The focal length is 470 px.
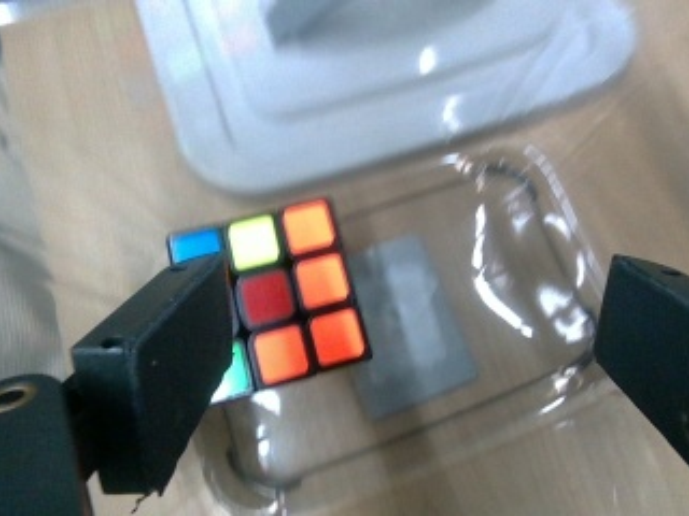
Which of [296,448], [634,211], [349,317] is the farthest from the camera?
[634,211]

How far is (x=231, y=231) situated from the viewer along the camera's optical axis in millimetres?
178

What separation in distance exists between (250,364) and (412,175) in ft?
0.382

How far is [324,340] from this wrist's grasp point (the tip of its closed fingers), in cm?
6.7

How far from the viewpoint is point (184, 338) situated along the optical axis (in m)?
0.074

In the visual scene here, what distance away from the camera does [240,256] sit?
176 millimetres

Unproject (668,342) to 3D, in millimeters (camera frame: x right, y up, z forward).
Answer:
(52, -14, 72)

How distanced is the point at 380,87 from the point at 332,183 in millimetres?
57

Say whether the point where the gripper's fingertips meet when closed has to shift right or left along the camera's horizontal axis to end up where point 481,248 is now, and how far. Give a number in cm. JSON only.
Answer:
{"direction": "right", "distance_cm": 5.0}

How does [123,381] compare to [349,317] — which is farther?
[349,317]

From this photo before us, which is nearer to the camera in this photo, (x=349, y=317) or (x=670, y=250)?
(x=349, y=317)

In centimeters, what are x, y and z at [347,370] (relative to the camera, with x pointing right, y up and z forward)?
(0.2, -4.9, 20.3)

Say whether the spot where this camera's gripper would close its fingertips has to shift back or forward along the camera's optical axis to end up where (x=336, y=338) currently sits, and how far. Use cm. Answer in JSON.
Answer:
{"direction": "forward", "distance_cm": 6.0}

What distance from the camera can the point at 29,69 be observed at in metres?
0.236

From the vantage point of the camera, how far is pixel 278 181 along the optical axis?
223 millimetres

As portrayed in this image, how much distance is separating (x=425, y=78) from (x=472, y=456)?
0.181 metres

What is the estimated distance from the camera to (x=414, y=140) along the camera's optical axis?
0.228 meters

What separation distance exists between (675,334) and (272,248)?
133 mm

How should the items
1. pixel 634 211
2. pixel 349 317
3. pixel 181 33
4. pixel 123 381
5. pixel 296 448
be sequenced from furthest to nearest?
1. pixel 181 33
2. pixel 634 211
3. pixel 296 448
4. pixel 349 317
5. pixel 123 381

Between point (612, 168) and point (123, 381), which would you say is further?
point (612, 168)

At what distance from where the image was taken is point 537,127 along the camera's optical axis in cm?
23.0

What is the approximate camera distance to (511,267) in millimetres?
214

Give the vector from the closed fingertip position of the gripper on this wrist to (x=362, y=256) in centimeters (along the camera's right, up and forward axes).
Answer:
(-0.6, 0.7, 10.3)

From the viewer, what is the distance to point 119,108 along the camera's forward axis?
0.231 meters

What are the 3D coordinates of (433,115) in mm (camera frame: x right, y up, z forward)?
(45, 72, 232)

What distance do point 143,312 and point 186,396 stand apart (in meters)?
0.016

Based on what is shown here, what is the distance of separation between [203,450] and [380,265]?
0.354 ft
